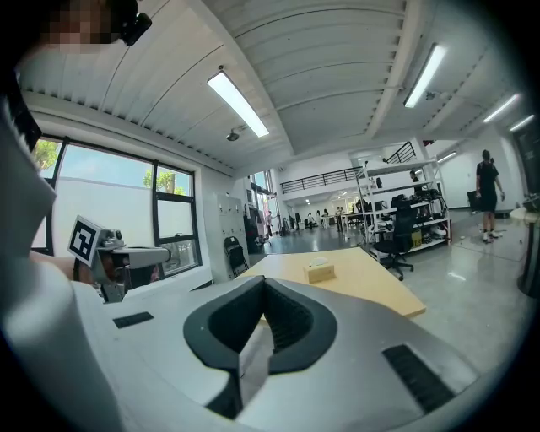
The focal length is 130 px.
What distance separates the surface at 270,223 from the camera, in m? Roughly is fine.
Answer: I'd say 4.61 m.
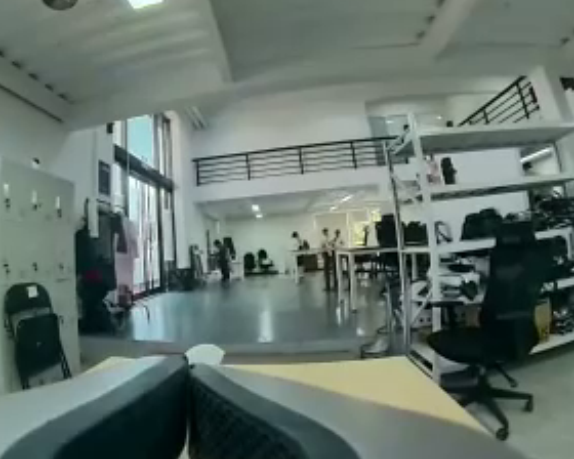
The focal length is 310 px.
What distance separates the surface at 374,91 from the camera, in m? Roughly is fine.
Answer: I'd say 5.18 m.
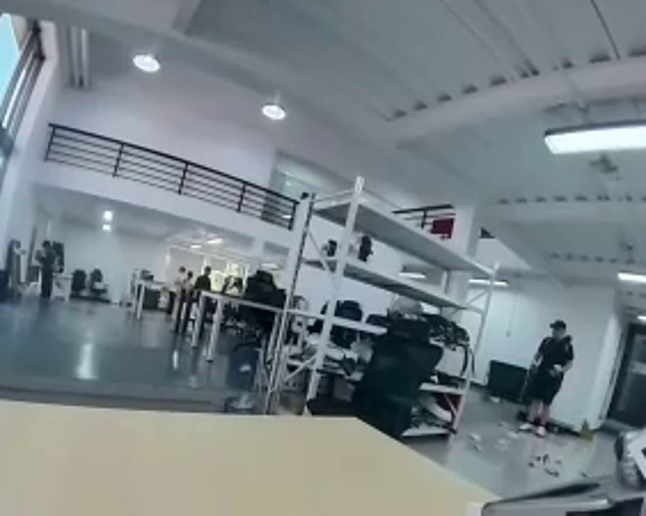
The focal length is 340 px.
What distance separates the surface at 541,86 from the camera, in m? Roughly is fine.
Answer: I'd say 2.04 m.
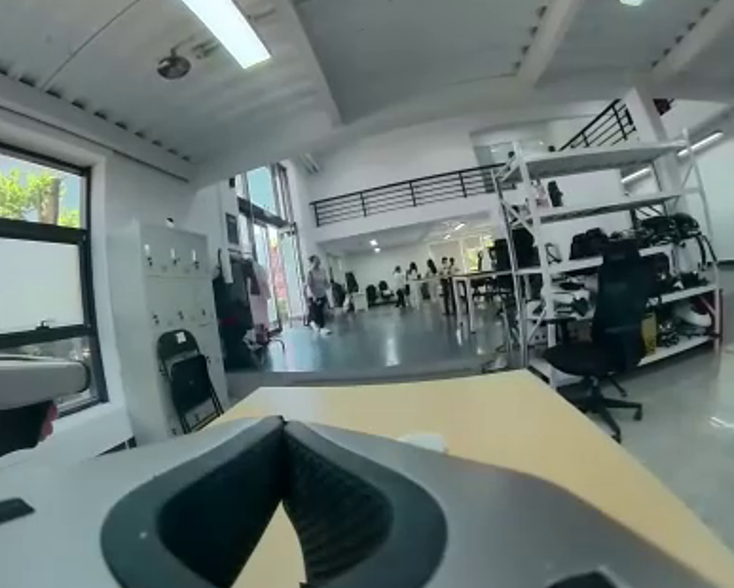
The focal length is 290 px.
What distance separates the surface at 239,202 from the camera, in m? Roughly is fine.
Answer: I'd say 3.93 m.
